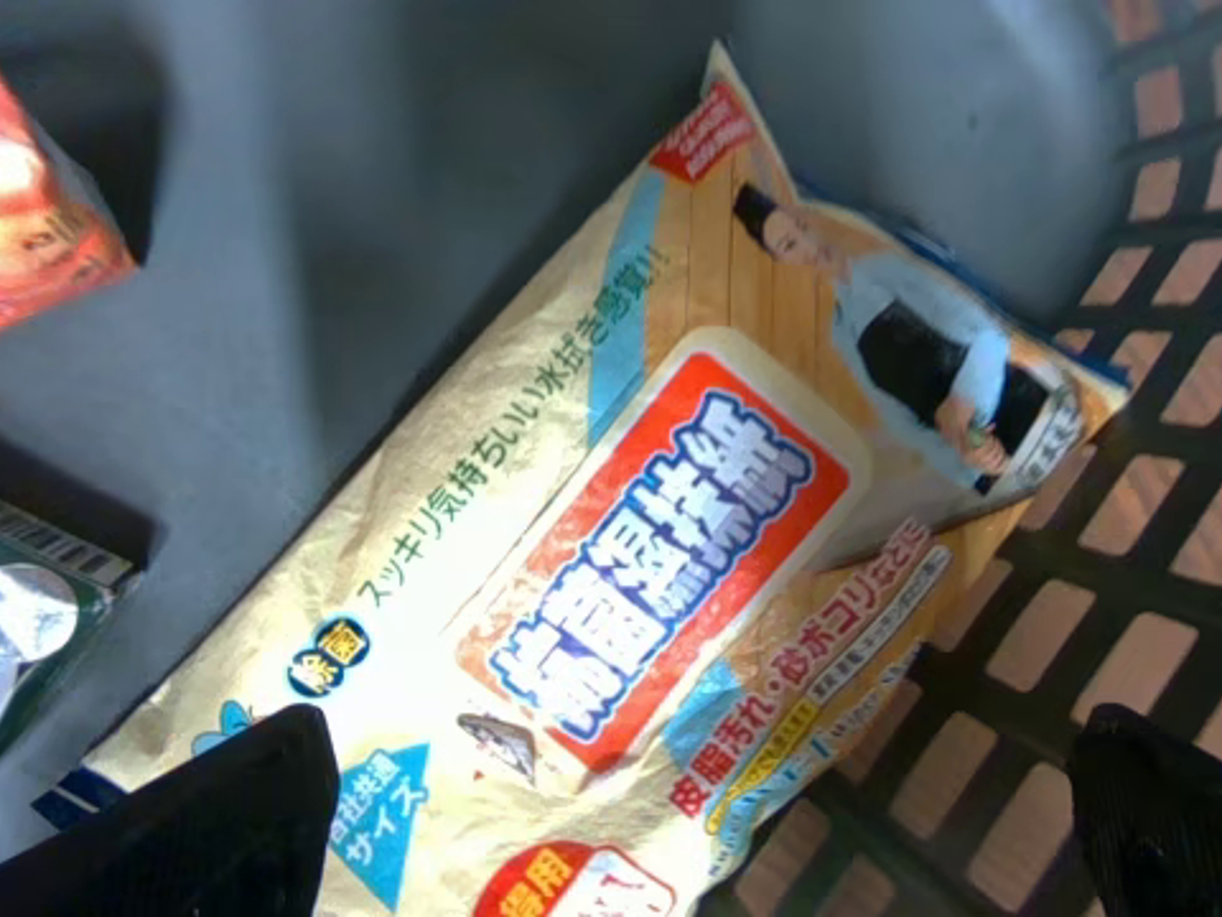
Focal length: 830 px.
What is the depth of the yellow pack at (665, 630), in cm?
17.8
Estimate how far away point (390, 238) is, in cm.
18.7
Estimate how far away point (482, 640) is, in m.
0.168
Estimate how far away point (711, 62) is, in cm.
20.1
